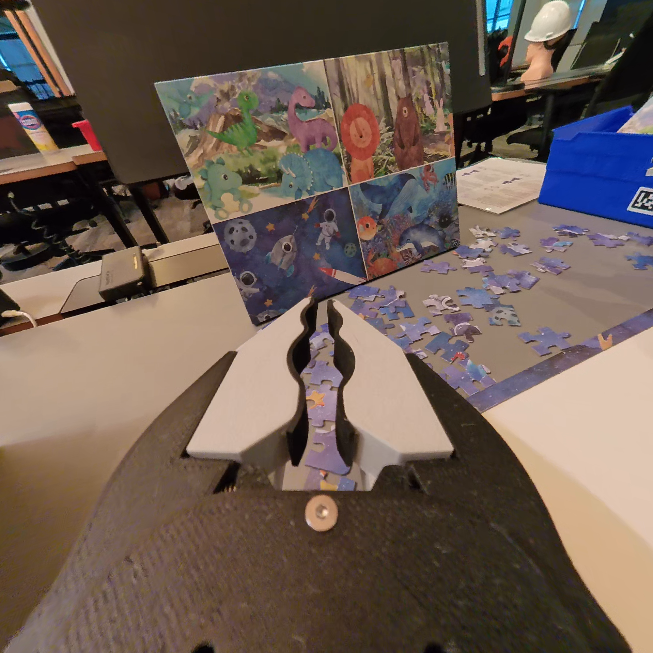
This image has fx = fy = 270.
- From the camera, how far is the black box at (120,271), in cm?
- Roughly 40.0 cm
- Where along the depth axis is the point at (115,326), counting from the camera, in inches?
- Roughly 13.3 in
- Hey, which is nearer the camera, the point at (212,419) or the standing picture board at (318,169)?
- The point at (212,419)
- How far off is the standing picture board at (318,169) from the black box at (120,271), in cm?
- Roughly 32.5 cm
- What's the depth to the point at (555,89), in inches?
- Roughly 63.0 in
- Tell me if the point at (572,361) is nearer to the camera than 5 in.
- No
